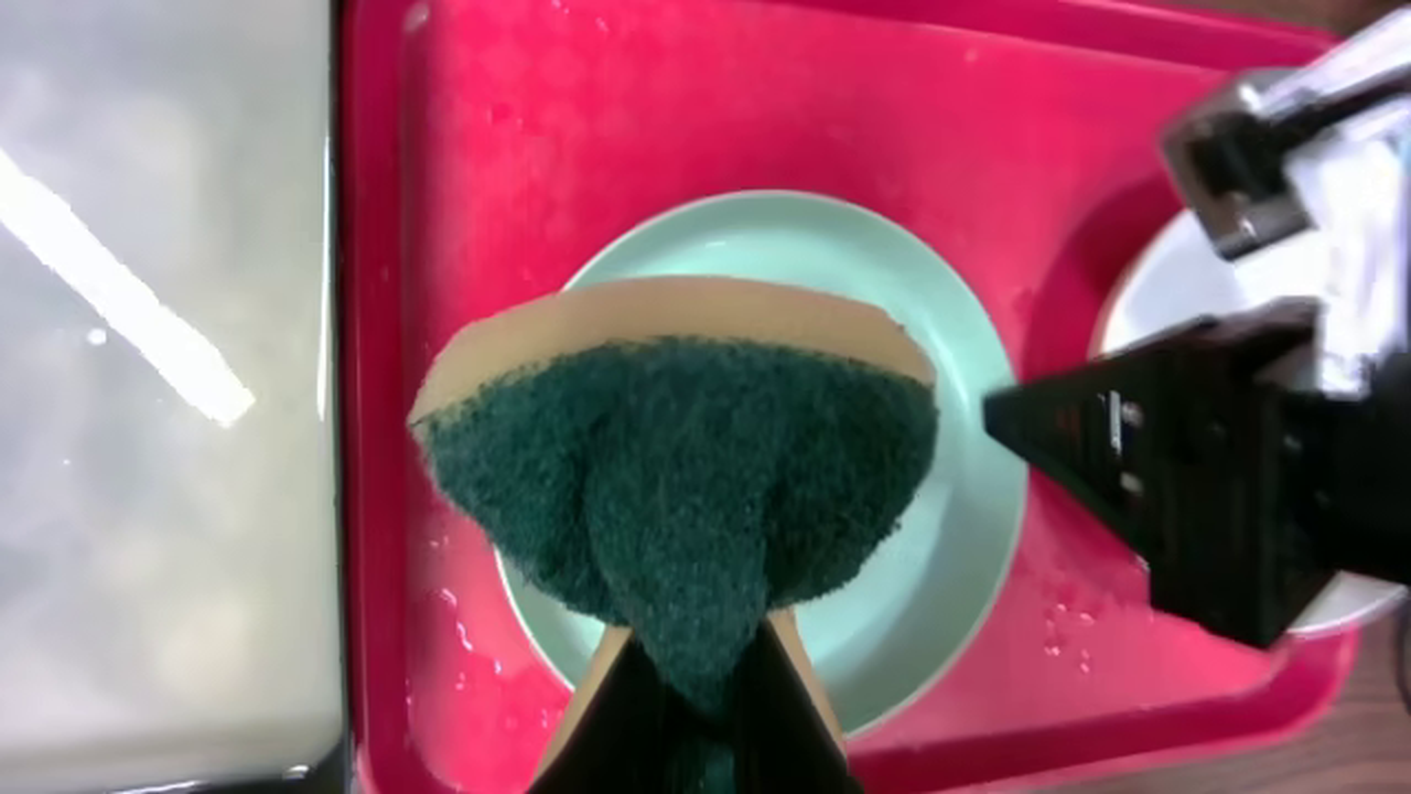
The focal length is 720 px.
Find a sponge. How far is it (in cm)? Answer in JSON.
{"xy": [673, 426], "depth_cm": 7.4}
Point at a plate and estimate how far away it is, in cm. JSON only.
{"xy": [889, 629], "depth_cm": 25.9}
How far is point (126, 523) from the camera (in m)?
0.202
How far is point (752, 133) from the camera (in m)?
0.244
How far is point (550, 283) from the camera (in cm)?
23.0
